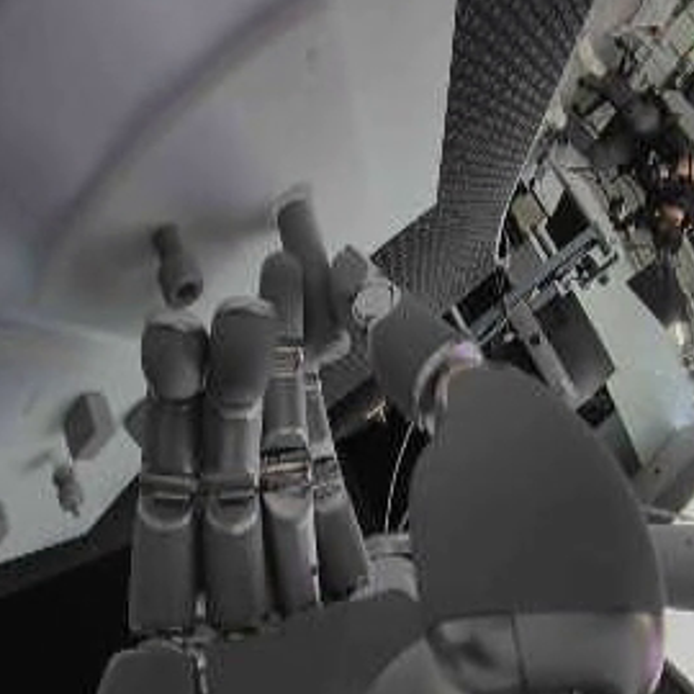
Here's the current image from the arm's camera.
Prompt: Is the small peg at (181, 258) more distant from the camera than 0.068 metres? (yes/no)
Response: Yes

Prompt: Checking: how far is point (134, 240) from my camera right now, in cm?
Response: 9.9 centimetres

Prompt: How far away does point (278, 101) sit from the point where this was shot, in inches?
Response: 3.9 inches

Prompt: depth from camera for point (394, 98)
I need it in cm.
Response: 12.9 centimetres

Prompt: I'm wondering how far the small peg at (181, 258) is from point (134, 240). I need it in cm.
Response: 1.9 centimetres

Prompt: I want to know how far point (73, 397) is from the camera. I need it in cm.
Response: 12.9 centimetres

